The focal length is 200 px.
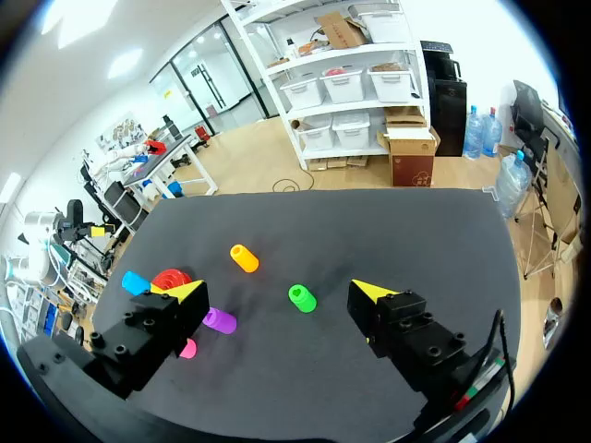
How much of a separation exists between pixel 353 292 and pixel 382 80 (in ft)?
4.598

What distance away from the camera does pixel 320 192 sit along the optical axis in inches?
16.37

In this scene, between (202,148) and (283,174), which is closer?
(283,174)

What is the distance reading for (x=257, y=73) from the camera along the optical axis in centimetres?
320.5

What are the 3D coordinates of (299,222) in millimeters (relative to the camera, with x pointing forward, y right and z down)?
(383, 29, 14)

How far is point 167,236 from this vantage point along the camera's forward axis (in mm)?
545

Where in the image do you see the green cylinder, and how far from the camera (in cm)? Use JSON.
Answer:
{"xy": [301, 297], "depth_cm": 22.9}

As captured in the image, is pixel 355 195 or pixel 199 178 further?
pixel 199 178

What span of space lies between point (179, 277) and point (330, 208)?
353mm

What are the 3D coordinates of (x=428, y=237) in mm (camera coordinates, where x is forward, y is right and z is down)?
(252, 233, 36)

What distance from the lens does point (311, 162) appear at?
1.855 m

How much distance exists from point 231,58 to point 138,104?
2705 millimetres

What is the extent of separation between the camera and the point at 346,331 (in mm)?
219

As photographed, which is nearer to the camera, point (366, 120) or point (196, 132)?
point (366, 120)

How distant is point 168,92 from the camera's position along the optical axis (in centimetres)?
371.7

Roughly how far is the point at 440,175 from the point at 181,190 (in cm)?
320.4

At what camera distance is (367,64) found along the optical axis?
4.104 feet

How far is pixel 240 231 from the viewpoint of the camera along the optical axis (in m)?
0.432
